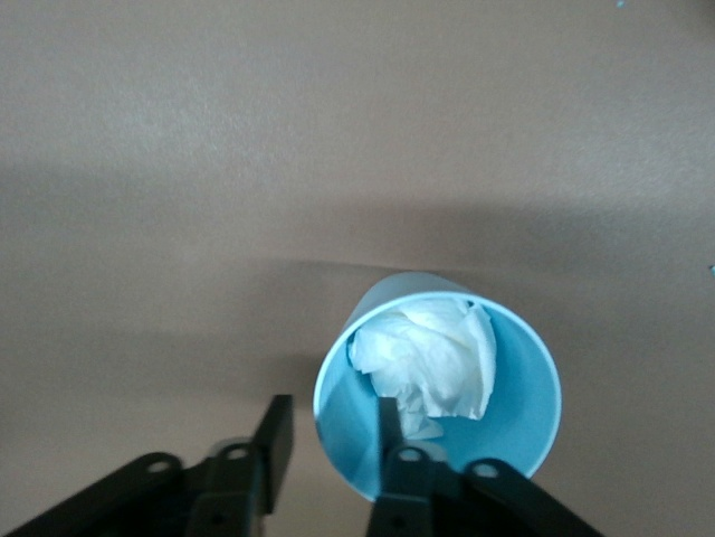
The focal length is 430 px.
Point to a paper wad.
(430, 357)
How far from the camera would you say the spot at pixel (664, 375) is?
21.6 centimeters.
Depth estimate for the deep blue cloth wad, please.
The camera can't see the deep blue cloth wad from here.
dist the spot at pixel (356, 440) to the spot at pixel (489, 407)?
5.4 centimeters.
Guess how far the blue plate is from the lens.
No blue plate in view, so I can't say.
